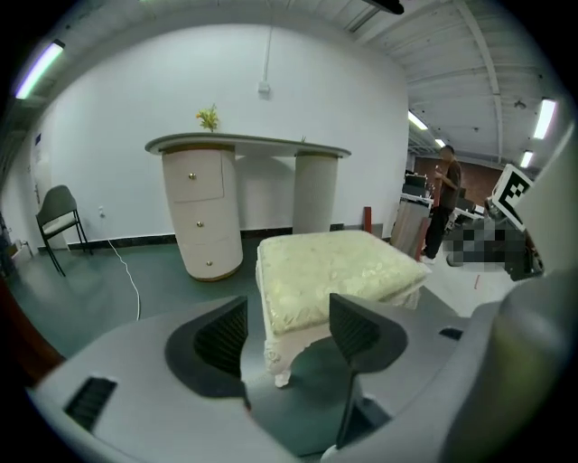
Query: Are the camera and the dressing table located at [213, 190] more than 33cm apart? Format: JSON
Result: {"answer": true}
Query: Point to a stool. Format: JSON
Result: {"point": [329, 272]}
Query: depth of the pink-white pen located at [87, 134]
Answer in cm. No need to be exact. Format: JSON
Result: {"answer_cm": null}
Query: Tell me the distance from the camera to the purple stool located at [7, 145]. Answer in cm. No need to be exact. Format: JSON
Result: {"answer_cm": null}
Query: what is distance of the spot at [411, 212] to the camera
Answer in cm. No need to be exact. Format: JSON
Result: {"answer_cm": 138}
